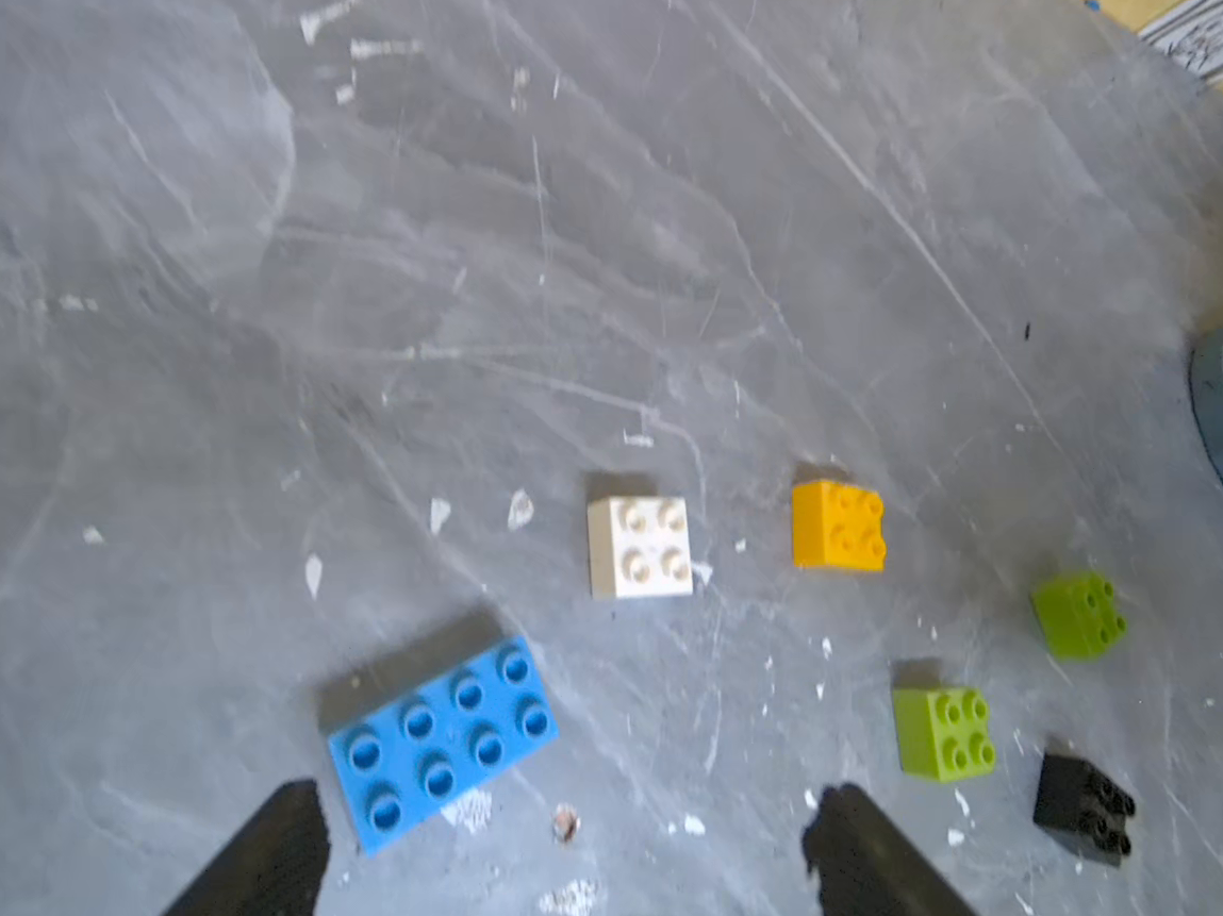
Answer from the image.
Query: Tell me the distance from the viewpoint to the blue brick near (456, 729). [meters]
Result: 0.208 m
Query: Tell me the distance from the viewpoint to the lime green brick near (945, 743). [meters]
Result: 0.287 m
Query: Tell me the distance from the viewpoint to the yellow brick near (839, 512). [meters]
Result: 0.289 m
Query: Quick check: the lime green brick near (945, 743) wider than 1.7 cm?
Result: yes
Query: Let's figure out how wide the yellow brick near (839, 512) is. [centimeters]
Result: 3.4 cm
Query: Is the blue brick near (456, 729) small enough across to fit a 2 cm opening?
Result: no
